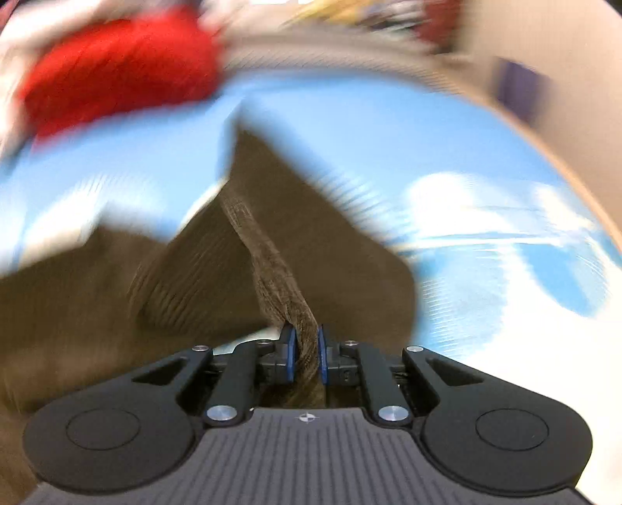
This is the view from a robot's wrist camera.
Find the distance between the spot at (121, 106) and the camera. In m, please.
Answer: 0.527
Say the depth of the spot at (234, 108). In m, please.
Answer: 0.566
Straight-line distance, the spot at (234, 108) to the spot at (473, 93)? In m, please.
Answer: 0.812
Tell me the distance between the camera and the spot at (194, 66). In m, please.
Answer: 0.507
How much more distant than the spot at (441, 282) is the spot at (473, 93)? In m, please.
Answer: 0.482
